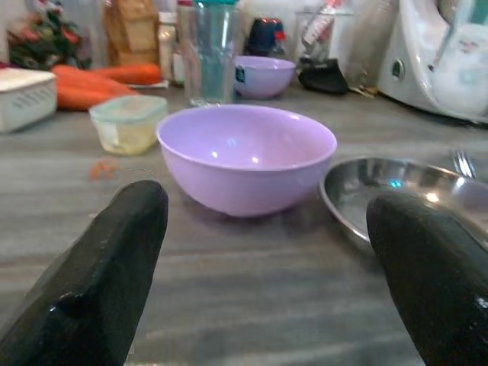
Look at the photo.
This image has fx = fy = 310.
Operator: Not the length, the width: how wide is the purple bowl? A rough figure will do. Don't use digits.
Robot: twelve centimetres
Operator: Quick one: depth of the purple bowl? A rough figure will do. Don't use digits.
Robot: thirty-one centimetres
